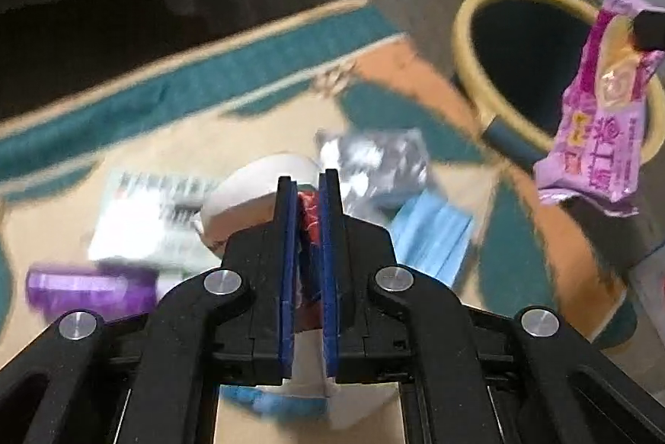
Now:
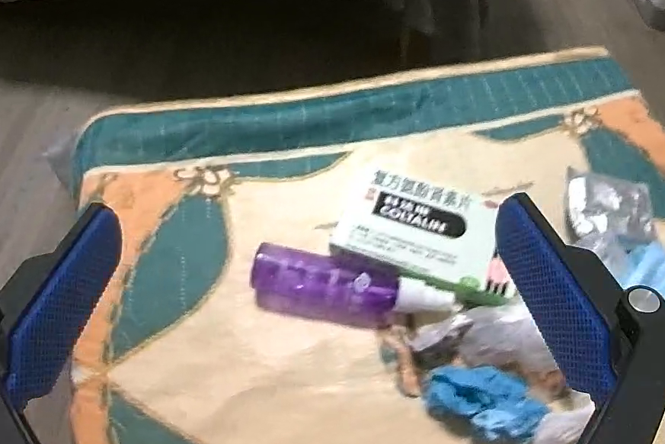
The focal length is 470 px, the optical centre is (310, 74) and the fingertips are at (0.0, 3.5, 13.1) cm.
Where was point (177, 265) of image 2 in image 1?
out of view
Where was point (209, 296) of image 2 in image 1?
[7, 323]
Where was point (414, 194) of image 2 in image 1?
[159, 189]
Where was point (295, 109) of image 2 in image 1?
[46, 129]
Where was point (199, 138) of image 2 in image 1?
out of view
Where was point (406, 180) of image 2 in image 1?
[151, 177]
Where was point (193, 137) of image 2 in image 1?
out of view
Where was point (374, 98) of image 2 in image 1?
[116, 102]
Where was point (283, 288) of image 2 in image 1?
[56, 304]
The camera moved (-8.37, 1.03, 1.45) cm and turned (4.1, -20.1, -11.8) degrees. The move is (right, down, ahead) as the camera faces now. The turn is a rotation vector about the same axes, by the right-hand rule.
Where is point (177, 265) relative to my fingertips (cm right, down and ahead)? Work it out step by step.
In image 1: out of view, so can't triangulate
Depth by eye ≈ 29.3 cm
Right of the camera ≈ -9.1 cm
Down from the camera ≈ 13.1 cm
From the fingertips = (right, down, depth) - fingertips = (-9.1, 13.1, 29.3) - (0.0, 3.5, 13.1) = (-9.1, 9.6, 16.2) cm
Is that point where the fingertips would close? no
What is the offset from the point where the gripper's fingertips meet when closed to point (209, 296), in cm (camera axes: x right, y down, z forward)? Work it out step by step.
In image 1: (7, 323)
Lens distortion: too large to triangulate
Depth by eye ≈ 27.8 cm
Right of the camera ≈ -6.7 cm
Down from the camera ≈ 14.5 cm
From the fingertips = (right, down, depth) - fingertips = (-6.7, 14.5, 27.8) - (0.0, 3.5, 13.1) = (-6.7, 11.0, 14.7) cm
Is that point where the fingertips would close? no
